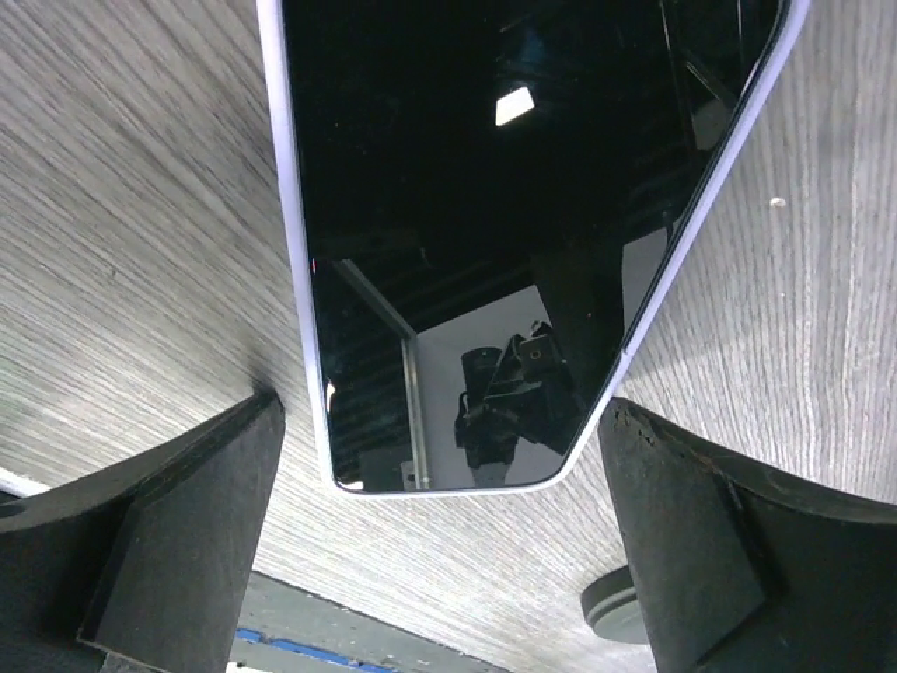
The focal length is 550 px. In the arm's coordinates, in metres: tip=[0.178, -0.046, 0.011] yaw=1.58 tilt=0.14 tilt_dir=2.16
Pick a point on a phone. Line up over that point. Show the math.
Phone: at (502, 171)
Spot straight below the gripper: (437, 406)
Offset right in the picture ≈ 0.012 m
Offset up in the picture ≈ 0.071 m
Picture right, in the arm's axes = (cos(yaw), sin(yaw)) = (cos(1.58), sin(1.58)) = (-0.009, 1.000)
Picture up, in the arm's axes = (-sin(yaw), cos(yaw)) = (-1.000, -0.009)
Move = offset right * picture right + offset up * picture up = 0.012 * (-0.009, 1.000) + 0.071 * (-1.000, -0.009) = (-0.071, 0.011) m
Target = tip + move = (0.178, -0.046) + (-0.071, 0.011) = (0.107, -0.035) m
Distance to move = sqrt((-0.071)^2 + 0.011^2) = 0.072 m
Lined up to begin with (within 0.02 m)? 0.072 >= 0.02, so no
